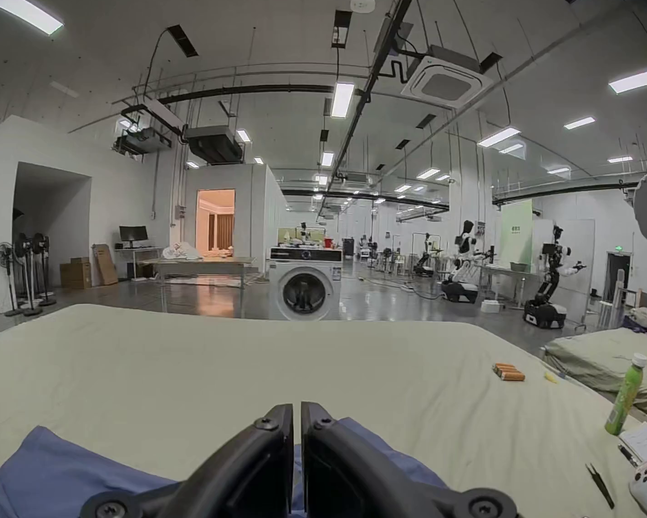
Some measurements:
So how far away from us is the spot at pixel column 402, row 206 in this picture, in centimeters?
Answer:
The range from the camera to the spot at pixel column 402, row 206 is 825.5 cm.
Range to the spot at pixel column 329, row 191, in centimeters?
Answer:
The camera sees the spot at pixel column 329, row 191 at a depth of 822.8 cm.
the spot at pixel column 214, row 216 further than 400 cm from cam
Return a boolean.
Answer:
true
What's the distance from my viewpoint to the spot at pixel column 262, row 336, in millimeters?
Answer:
The depth of the spot at pixel column 262, row 336 is 813 mm.
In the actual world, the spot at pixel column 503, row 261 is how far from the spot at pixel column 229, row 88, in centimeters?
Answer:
The real-world distance between the spot at pixel column 503, row 261 and the spot at pixel column 229, row 88 is approximately 636.7 cm.
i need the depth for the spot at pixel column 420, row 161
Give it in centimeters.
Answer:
From the lens, the spot at pixel column 420, row 161 is about 844.0 cm away.
